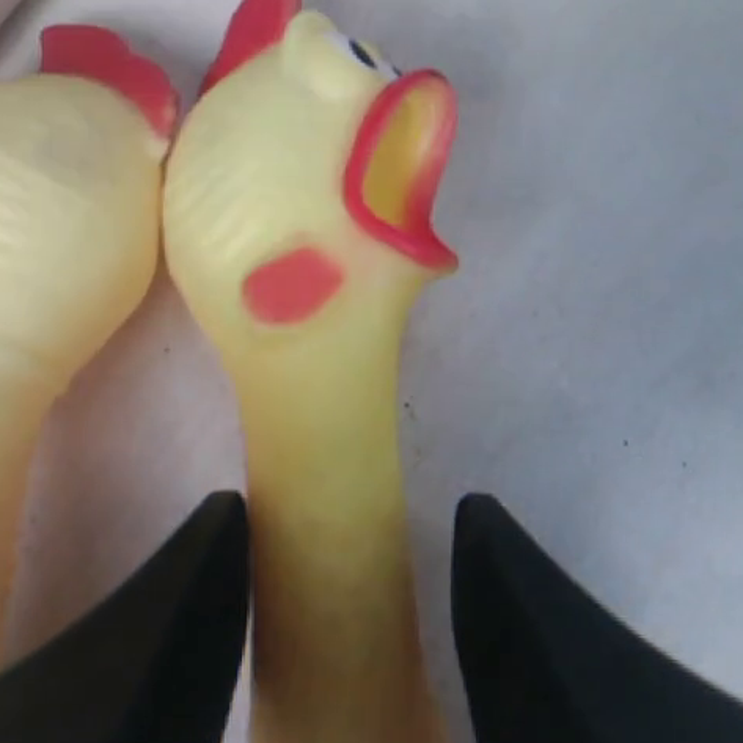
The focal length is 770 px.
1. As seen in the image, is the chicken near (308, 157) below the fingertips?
No.
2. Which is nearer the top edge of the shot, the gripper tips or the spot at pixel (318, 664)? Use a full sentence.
The gripper tips are nearer the top of the shot than the spot at pixel (318, 664).
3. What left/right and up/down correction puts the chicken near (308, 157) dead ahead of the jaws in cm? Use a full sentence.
In its own frame, the gripper should go toward the chicken near (308, 157) by 0.8 cm left and 5.6 cm up.
